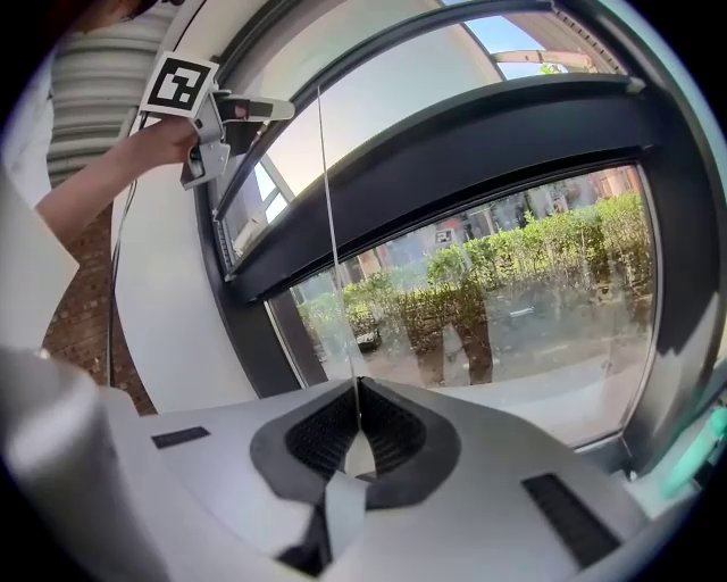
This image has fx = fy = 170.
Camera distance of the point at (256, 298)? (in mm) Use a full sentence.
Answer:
The point at (256, 298) sits 427 millimetres from the camera.
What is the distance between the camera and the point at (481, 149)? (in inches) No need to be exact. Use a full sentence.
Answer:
The point at (481, 149) has a depth from the camera of 4 inches.
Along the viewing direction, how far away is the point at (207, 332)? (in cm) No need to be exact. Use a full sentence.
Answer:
Along the camera's viewing axis, the point at (207, 332) is 34 centimetres out.
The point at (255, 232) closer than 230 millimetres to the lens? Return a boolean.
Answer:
false
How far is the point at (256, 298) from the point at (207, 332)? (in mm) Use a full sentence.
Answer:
distance from the point at (256, 298) to the point at (207, 332) is roughly 159 millimetres
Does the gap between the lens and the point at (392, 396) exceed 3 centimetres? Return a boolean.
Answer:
true
